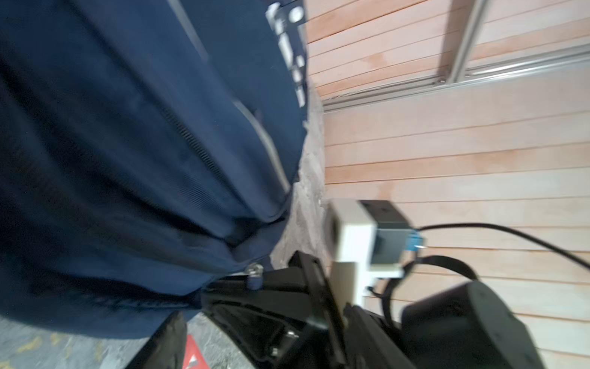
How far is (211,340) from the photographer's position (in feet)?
0.85

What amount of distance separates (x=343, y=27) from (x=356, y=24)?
3.1 centimetres

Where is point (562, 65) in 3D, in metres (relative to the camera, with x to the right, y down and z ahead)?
(0.678, -0.289, 0.725)

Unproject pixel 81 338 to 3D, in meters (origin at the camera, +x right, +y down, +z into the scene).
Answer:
(-0.134, 0.090, 0.145)

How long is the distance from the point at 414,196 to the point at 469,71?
0.36m

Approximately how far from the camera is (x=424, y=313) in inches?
8.16

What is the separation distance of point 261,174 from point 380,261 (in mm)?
99

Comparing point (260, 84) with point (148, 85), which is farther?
point (260, 84)

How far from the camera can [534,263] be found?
691 millimetres

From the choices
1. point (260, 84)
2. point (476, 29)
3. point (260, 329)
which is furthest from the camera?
point (476, 29)

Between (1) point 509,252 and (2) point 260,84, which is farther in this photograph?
(1) point 509,252

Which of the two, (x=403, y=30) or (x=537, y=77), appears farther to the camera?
(x=537, y=77)

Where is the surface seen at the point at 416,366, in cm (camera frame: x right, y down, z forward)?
(8.7, 12.4, 20.0)

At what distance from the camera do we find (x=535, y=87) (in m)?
0.75

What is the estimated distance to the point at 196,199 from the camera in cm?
14.4

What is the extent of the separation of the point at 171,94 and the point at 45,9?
49 millimetres

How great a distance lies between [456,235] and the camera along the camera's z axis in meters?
0.75

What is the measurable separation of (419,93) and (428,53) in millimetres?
134

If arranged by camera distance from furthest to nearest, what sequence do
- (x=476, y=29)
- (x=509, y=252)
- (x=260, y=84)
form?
1. (x=509, y=252)
2. (x=476, y=29)
3. (x=260, y=84)

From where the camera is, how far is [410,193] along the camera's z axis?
802 mm

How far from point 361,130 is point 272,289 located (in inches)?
30.22

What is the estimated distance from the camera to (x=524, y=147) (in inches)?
28.94

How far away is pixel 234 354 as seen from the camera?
296mm
